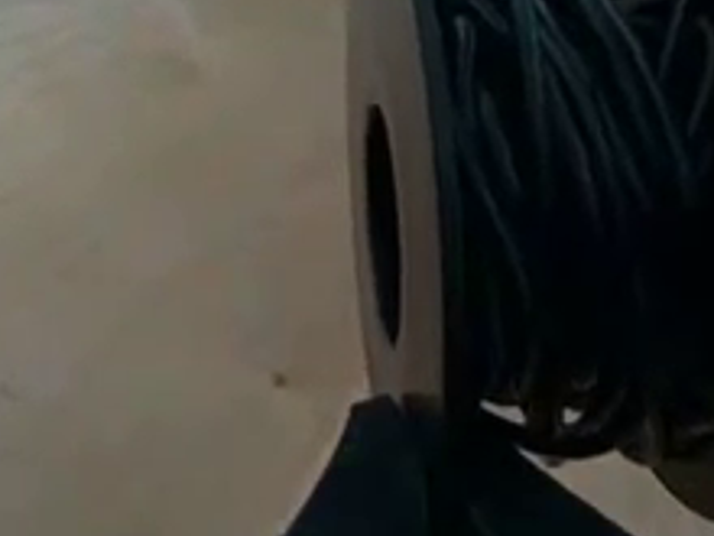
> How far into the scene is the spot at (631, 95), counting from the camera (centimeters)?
11.0 centimeters.
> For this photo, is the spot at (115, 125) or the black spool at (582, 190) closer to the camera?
The black spool at (582, 190) is closest.
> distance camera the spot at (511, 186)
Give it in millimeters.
Close to 106 millimeters.
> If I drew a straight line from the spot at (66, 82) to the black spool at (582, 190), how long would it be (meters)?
Best guess: 0.185 meters.
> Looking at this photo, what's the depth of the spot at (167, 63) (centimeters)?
Depth: 30.6 centimeters.
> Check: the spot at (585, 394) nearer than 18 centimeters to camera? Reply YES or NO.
YES.
